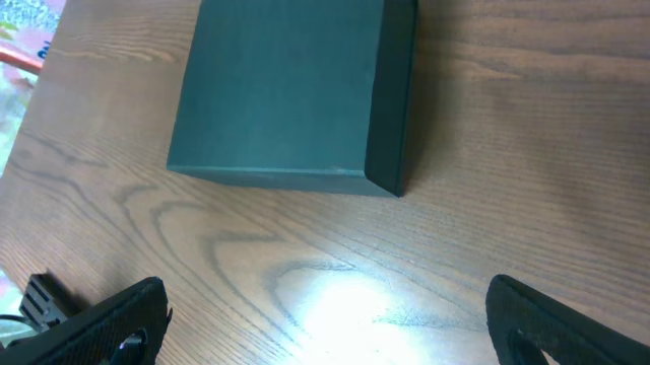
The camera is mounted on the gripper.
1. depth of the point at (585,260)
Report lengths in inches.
8.2 in
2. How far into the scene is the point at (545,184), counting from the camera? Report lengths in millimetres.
226 mm
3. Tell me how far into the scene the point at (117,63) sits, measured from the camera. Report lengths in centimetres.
56.9 cm
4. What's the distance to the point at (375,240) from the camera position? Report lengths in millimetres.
278 mm
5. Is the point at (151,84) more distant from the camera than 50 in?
no
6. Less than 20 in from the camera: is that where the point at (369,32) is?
yes
